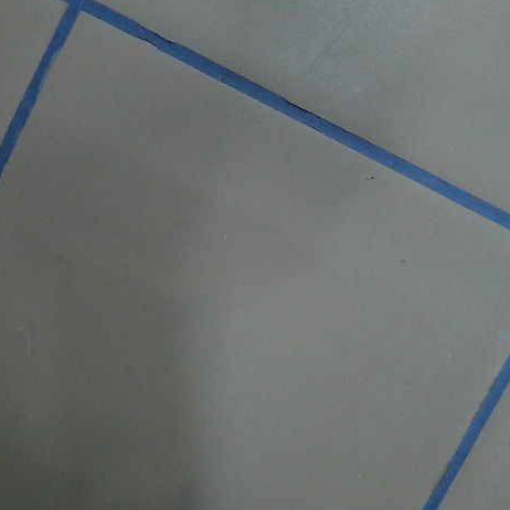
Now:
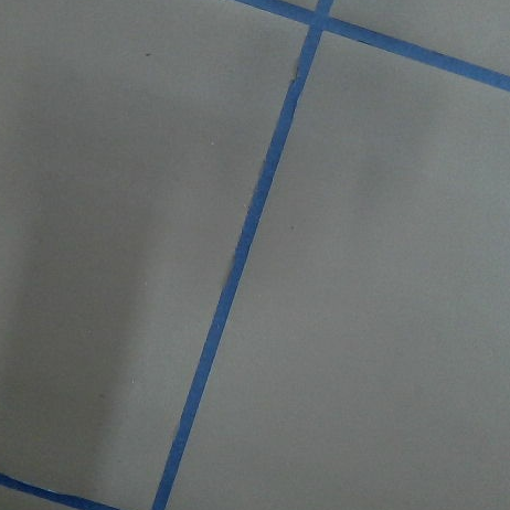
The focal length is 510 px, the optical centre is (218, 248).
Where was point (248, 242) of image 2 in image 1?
[466, 452]
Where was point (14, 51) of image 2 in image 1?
[274, 237]
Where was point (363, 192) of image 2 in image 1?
out of view
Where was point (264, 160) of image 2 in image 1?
[496, 378]
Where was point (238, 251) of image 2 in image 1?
[454, 459]
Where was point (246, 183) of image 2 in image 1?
[474, 397]
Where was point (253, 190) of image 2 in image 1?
[479, 404]
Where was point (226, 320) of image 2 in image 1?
out of view
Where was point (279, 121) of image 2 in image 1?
out of view
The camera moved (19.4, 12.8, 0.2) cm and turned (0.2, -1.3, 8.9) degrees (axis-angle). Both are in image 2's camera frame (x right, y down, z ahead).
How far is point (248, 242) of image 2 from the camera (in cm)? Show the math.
In image 1: (466, 452)
Lens distortion: small
Corrected for the turn = (466, 452) rotated by (-0.2, 1.3, -8.9) degrees = (510, 414)
Parallax in x = 510 − 248 = 262 px
Pixels from centre = 510 − 218 = 292 px
Depth = (focal length × move right − pixels from centre × move ahead) ÷ parallax = (510 × 19.4 − 292 × 0.2) ÷ 262 = (9894 − 58.4) ÷ 262 = 9835.6 ÷ 262 = 37.5 cm
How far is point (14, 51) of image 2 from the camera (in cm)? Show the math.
In image 1: (274, 237)
Lens distortion: small
Corrected for the turn = (274, 237) rotated by (-0.2, 1.3, -8.9) degrees = (283, 229)
Parallax in x = 283 − 14 = 269 px
Pixels from centre = 283 − 218 = 65 px
Depth = (focal length × move right − pixels from centre × move ahead) ÷ parallax = (510 × 19.4 − 65 × 0.2) ÷ 269 = (9894 − 13) ÷ 269 = 9881 ÷ 269 = 36.7 cm
